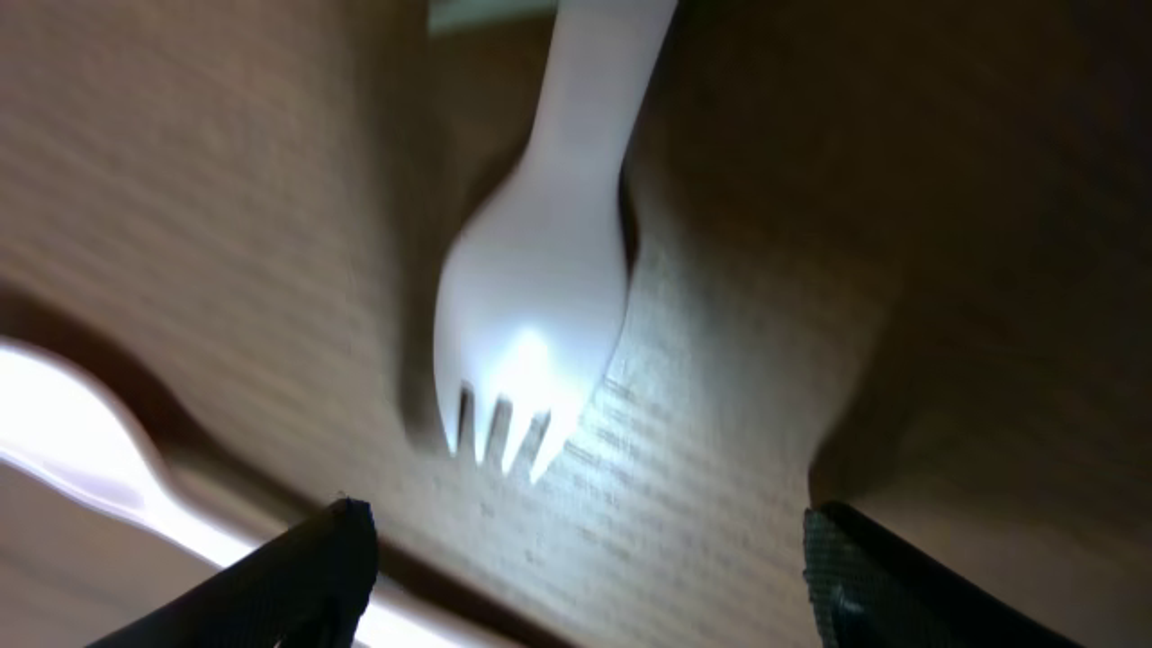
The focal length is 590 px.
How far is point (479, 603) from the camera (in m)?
0.13
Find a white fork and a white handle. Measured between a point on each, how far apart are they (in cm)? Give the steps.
White fork: at (533, 279), depth ≈ 8.1 cm
White handle: at (609, 29), depth ≈ 6.8 cm
Gap in the image plane ≈ 3.0 cm
Depth gap = 8.1 - 6.8 = 1.3 cm
Straight-line distance = sqrt(gap in the image plane^2 + depth gap^2) = sqrt(3.0^2 + 1.3^2) = 3.3 cm
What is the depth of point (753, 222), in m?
0.08
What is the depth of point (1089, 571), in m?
0.10
